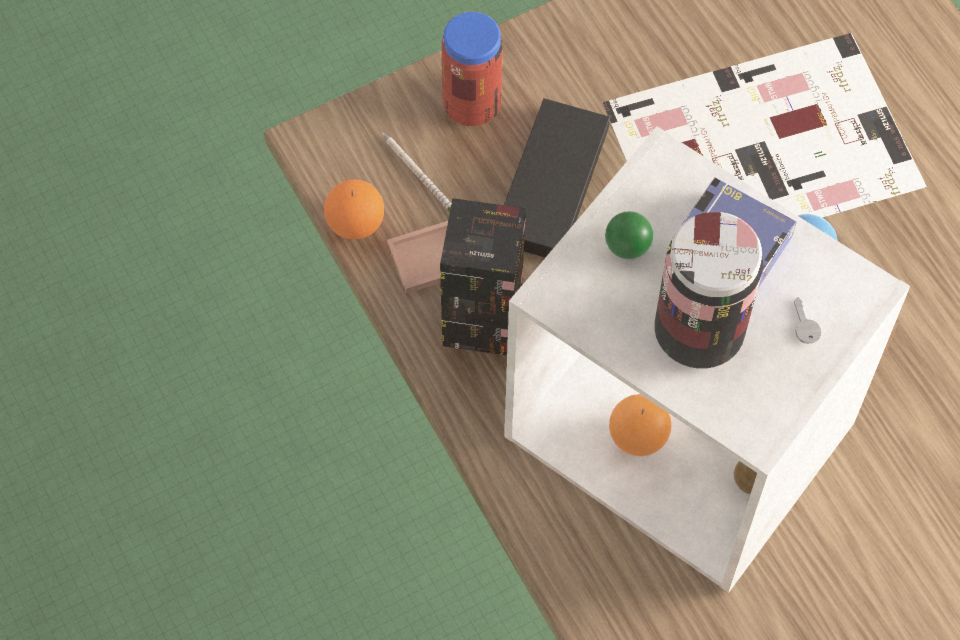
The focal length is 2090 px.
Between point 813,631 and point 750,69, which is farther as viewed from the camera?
point 750,69

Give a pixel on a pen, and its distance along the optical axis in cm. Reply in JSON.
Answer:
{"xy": [418, 172], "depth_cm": 225.1}

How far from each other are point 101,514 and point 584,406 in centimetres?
117.5

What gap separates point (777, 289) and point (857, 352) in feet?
0.298

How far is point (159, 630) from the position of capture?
2.997m

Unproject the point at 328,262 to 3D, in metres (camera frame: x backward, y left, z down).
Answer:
(-3.264, 0.237, -0.090)

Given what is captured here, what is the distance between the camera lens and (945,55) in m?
2.330

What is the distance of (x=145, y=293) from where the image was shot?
127.51 inches

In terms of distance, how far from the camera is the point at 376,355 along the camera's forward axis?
125.70 inches

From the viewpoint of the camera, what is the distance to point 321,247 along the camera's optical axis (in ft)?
10.749

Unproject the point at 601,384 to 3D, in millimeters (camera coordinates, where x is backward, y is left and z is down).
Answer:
(-2138, -124, 66)

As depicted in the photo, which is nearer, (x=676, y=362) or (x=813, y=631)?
(x=676, y=362)

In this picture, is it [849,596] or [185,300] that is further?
[185,300]

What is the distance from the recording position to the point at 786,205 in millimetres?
2243

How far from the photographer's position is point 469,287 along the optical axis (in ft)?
6.684

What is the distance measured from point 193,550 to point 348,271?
971 mm

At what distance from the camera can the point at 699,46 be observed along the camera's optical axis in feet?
7.657

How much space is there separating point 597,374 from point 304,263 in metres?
1.197
